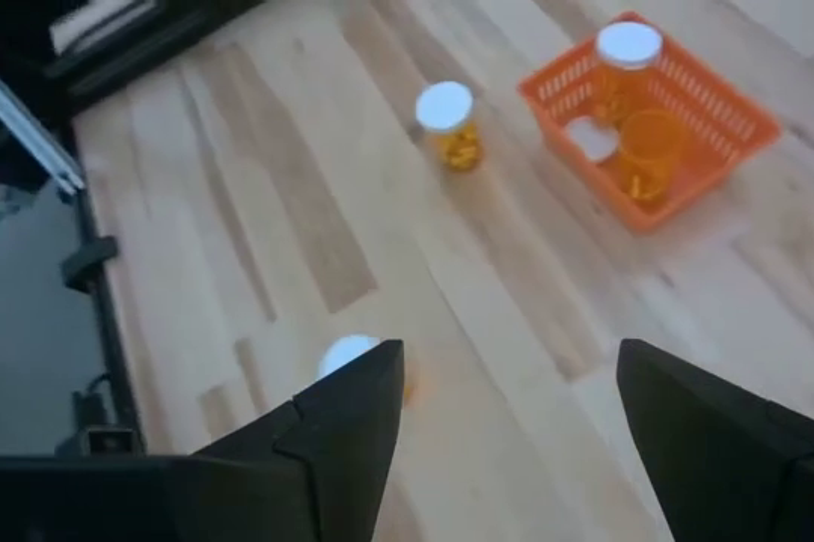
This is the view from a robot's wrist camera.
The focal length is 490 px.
Q: Suppose someone at the camera is told the pill bottle at 445,100 is rightward of the white cap at 630,39. Were they told the truth?
A: No.
Q: In this photo, which way should my eyes move to go from the pill bottle at 445,100 to the white cap at 630,39, left or right?
A: Right.
